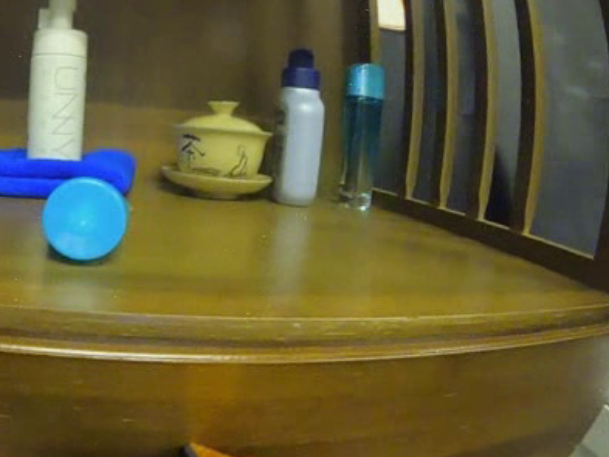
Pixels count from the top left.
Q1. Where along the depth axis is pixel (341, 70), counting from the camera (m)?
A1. Maybe 0.524 m.

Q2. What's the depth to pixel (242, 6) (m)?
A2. I'd say 0.470 m.

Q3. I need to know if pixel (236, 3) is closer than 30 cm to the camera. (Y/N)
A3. N

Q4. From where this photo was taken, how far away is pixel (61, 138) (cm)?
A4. Pixel (61, 138) sits about 33.6 cm away.

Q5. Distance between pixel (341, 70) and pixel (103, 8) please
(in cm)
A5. Around 25.3 cm, point to point.

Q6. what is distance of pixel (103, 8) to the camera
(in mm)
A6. Looks like 417 mm.

